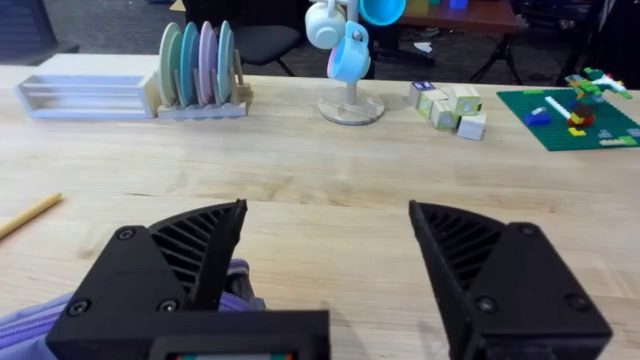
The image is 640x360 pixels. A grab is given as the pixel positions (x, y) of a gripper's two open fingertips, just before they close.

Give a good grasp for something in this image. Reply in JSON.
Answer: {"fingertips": [[526, 111], [539, 132]]}

